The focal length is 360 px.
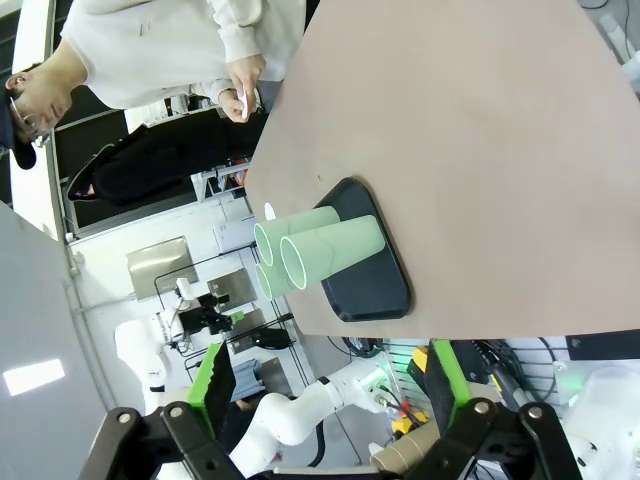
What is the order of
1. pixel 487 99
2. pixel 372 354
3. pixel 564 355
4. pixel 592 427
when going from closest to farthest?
pixel 487 99 → pixel 592 427 → pixel 564 355 → pixel 372 354

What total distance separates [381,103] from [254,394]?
13.571 ft

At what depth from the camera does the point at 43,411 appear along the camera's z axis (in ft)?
6.340

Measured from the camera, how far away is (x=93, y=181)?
2.158 m

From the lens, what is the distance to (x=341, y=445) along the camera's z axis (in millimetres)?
4263

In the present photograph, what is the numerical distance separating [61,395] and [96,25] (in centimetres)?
304.0

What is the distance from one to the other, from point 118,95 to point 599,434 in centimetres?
117.3

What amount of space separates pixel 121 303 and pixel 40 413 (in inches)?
80.53

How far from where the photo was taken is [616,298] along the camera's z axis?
0.876 ft

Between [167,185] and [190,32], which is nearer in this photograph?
[190,32]

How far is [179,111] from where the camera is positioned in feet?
10.662

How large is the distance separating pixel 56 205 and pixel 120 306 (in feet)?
4.891

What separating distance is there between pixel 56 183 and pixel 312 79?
176.46 inches

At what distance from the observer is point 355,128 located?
57.1 cm

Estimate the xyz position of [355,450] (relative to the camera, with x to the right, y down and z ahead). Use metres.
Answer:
(0.450, 2.619, 4.226)

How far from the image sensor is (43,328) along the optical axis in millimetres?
2463

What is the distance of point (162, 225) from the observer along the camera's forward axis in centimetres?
419.9

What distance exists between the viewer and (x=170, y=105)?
10.664 ft

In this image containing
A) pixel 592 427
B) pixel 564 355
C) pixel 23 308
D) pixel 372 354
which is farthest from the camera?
pixel 23 308

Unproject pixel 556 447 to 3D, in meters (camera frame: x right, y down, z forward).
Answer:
(0.064, 0.054, 0.073)

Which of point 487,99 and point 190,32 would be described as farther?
point 190,32

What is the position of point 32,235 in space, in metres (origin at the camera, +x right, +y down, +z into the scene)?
(-2.768, -0.133, 2.702)

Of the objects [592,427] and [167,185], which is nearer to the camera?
[592,427]
